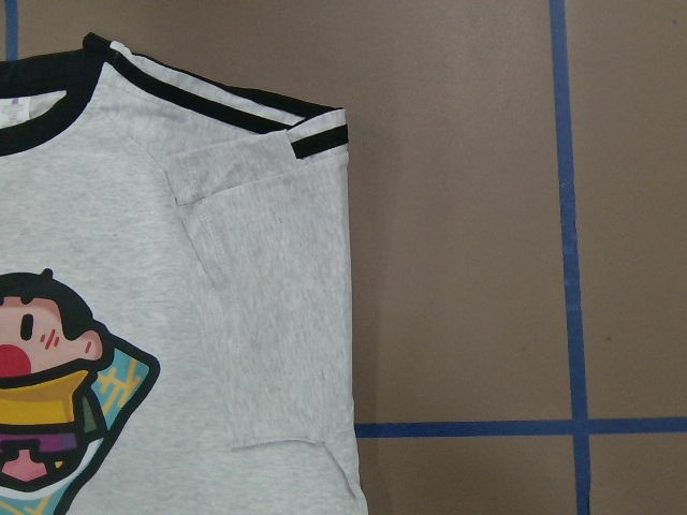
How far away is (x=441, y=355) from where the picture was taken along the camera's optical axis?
0.34 meters

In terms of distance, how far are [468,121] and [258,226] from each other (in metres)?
0.16

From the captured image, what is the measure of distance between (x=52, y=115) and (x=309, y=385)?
27.5 centimetres

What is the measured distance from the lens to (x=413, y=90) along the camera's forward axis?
0.35m

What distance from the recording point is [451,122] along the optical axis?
34.2 cm

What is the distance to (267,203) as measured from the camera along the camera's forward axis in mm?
344

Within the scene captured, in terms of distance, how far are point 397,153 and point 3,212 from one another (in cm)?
29.3

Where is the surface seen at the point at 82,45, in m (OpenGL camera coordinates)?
(-0.196, 0.157, -0.370)

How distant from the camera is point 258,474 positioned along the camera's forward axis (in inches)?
13.49

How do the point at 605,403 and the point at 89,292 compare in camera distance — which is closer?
the point at 605,403

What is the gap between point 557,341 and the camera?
1.082 feet

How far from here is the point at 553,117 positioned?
0.34 m

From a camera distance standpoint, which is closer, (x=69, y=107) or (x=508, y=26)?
(x=508, y=26)

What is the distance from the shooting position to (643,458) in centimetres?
32.2

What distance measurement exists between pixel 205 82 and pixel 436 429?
0.951ft

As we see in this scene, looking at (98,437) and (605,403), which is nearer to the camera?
(605,403)

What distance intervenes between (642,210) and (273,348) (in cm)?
26.5

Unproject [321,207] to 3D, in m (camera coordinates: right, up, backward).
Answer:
(-0.016, 0.032, -0.332)

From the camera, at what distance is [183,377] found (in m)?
0.35

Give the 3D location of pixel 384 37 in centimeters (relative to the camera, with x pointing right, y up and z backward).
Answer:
(2.8, 15.4, -34.9)

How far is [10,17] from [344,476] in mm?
420
